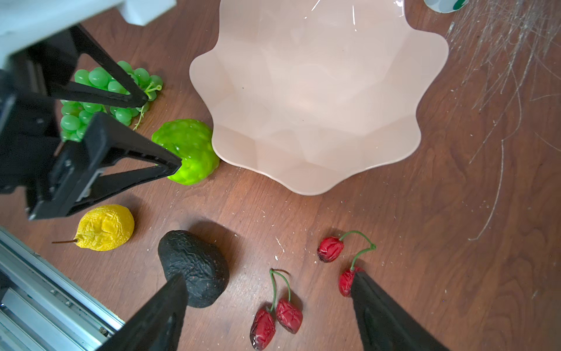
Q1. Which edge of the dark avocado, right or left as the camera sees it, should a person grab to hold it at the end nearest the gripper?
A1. right

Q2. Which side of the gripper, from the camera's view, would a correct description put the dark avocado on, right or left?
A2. left

